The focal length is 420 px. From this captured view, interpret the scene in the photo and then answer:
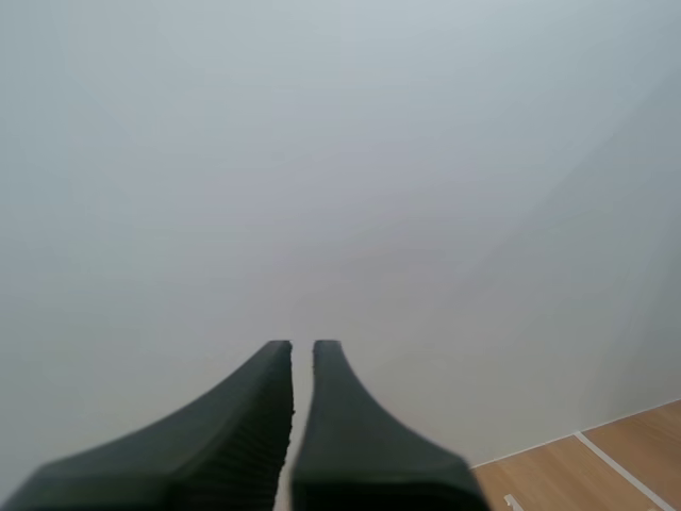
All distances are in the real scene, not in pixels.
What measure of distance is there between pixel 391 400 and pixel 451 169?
0.296 metres

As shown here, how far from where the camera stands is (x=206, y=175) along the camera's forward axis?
0.401 meters

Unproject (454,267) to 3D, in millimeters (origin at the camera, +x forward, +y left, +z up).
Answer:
(496, -128, -16)

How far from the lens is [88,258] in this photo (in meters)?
0.394

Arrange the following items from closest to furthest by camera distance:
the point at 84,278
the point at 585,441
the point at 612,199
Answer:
the point at 84,278
the point at 612,199
the point at 585,441

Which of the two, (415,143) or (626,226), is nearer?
(415,143)

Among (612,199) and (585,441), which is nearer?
(612,199)

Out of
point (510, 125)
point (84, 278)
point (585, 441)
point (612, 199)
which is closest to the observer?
point (84, 278)

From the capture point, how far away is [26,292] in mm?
388

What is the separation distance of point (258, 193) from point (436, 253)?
21.5cm

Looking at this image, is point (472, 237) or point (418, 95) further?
point (472, 237)

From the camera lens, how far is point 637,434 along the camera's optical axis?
2.030 ft

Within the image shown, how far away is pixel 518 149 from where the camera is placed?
47.4 cm

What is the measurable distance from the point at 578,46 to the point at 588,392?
1.580ft

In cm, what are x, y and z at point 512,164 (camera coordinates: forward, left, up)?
(47.7, -19.0, 10.4)

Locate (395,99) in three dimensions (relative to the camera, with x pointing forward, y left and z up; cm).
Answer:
(42.7, -4.9, 16.0)

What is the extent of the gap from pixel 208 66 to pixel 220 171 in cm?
9.6

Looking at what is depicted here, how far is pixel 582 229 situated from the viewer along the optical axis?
0.525 meters

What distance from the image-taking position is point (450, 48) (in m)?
0.431

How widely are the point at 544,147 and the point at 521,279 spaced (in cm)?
16.3

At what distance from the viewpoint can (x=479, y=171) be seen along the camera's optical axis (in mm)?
470

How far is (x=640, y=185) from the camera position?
52.7 cm

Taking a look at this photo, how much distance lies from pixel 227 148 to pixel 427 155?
0.209 m
